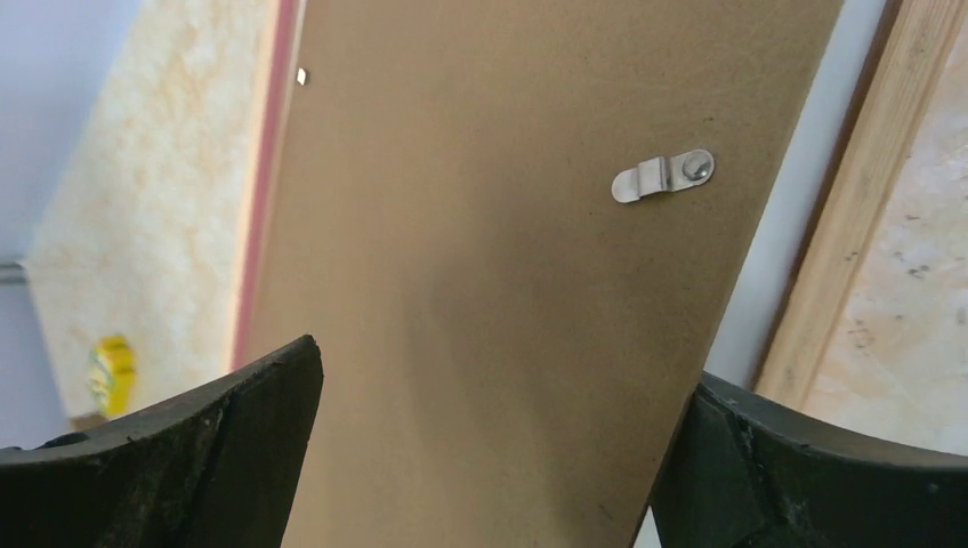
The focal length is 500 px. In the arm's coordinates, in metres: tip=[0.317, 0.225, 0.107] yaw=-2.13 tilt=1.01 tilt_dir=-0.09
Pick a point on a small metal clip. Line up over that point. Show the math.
Small metal clip: at (677, 174)
Spot straight below the gripper: (588, 322)
Offset right in the image ≈ 0.059 m
Offset up in the image ≈ 0.045 m
Image right, in the arm's axes = (cos(yaw), sin(yaw)) = (cos(-2.13), sin(-2.13)) = (-0.531, -0.848)
Image up, in the arm's axes = (-sin(yaw), cos(yaw)) = (0.848, -0.531)
Move = offset right * image right + offset up * image up = 0.059 * (-0.531, -0.848) + 0.045 * (0.848, -0.531) = (0.007, -0.074) m
New position = tip + move = (0.317, 0.225) + (0.007, -0.074) = (0.324, 0.151) m
Length of the move = sqrt(0.007^2 + (-0.074)^2) = 0.074 m
Lined up to begin with (within 0.02 m)? 0.074 >= 0.02, so no
